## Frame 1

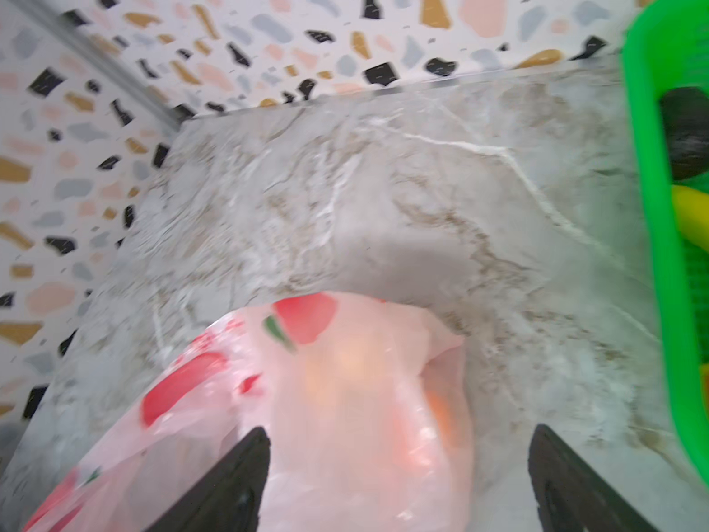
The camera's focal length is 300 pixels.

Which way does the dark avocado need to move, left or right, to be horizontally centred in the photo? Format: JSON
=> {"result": "left"}
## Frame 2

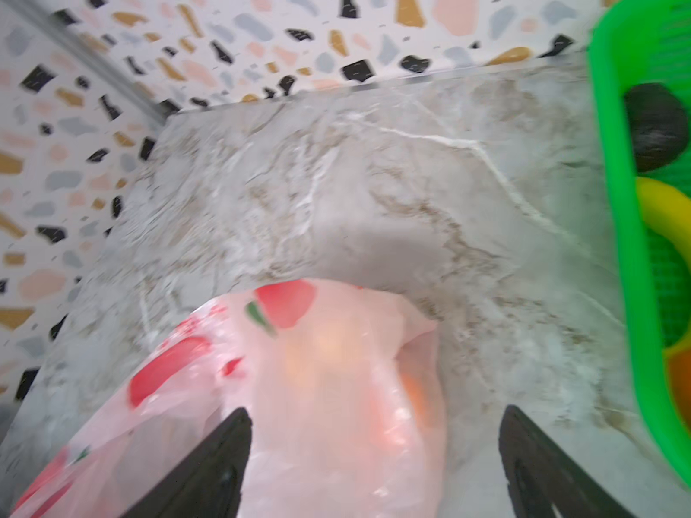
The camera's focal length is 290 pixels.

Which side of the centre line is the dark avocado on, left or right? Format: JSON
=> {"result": "right"}
